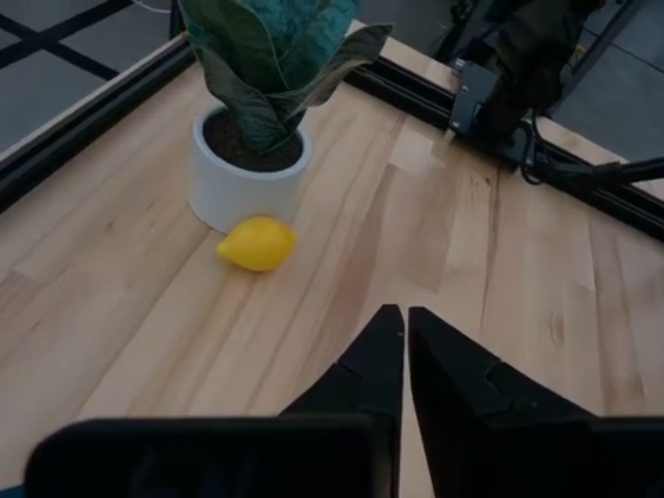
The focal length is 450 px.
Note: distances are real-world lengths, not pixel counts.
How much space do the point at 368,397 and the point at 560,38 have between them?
0.534 m

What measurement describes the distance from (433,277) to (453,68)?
1.389 ft

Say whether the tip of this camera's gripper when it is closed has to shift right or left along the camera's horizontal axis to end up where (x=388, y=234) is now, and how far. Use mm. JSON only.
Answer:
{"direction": "right", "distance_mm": 39}

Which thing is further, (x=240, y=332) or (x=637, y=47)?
(x=637, y=47)

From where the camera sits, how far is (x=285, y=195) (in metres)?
0.373

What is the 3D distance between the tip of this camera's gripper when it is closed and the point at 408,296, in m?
0.306

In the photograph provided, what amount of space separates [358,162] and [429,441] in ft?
1.447

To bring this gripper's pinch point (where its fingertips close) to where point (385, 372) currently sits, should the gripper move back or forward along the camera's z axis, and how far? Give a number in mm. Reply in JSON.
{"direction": "back", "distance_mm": 38}

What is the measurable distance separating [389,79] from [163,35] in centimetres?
177.1

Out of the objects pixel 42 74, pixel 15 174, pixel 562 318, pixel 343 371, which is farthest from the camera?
pixel 42 74

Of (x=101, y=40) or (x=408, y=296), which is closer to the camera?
(x=408, y=296)

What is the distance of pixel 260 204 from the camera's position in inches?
14.33

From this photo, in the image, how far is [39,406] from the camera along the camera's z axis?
27.7 centimetres

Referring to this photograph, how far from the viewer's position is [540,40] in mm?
473

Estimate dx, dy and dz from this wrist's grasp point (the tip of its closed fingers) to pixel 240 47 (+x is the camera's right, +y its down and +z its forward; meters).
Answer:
(-0.072, -0.138, 0.160)

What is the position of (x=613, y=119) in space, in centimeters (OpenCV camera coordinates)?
(191.9, -88.4, 290.6)

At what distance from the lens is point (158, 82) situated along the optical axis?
47.6cm

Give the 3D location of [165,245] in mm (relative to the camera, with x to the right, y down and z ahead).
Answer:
(-133, -3, 369)

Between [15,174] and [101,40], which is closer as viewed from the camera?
[15,174]

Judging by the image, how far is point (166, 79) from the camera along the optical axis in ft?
1.596

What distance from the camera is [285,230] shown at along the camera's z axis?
1.207ft

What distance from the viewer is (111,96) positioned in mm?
428

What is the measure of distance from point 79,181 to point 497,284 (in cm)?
39.5

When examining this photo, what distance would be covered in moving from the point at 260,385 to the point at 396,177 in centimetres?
28.7

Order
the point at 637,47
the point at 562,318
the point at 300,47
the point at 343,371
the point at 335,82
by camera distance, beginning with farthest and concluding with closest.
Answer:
the point at 637,47 > the point at 562,318 > the point at 300,47 > the point at 335,82 > the point at 343,371

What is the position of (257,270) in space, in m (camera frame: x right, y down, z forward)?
(-0.059, 0.017, 0.367)

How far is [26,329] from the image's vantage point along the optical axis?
302 mm
